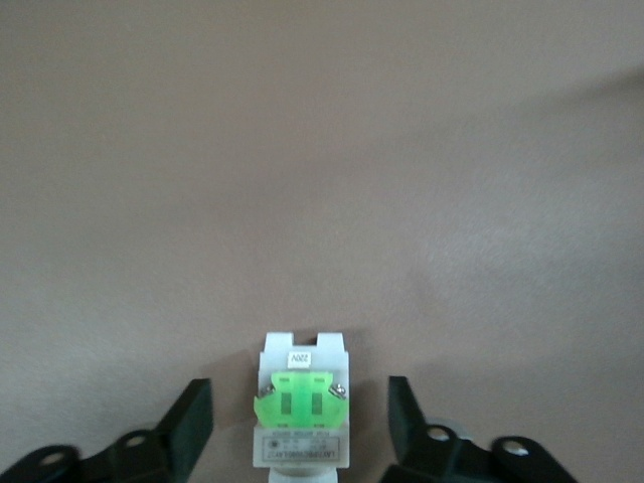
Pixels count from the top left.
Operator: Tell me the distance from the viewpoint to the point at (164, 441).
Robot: I'd say 0.115 m.
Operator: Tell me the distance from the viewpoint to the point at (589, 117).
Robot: I'd say 0.201 m.
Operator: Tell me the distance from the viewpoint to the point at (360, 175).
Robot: I'd say 0.194 m.
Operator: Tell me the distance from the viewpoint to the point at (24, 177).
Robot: I'd say 0.194 m.
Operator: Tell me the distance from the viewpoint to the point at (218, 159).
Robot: I'd say 0.196 m.
